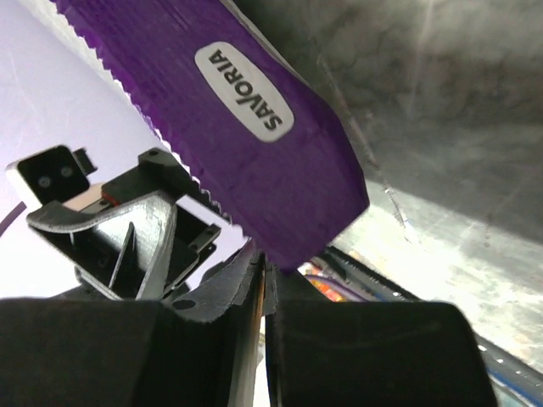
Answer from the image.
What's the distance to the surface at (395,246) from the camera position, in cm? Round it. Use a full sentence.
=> Looking through the camera, the surface at (395,246) is about 18 cm away.
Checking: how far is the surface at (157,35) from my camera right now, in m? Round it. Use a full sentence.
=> From the lens, the surface at (157,35) is about 0.08 m away.
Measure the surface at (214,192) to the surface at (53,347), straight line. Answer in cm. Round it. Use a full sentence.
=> Measured point to point, the surface at (214,192) and the surface at (53,347) are 6 cm apart.
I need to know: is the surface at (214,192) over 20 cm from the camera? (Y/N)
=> N
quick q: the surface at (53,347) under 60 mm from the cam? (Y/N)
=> Y
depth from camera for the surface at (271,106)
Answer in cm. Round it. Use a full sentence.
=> From the lens, the surface at (271,106) is about 8 cm away.
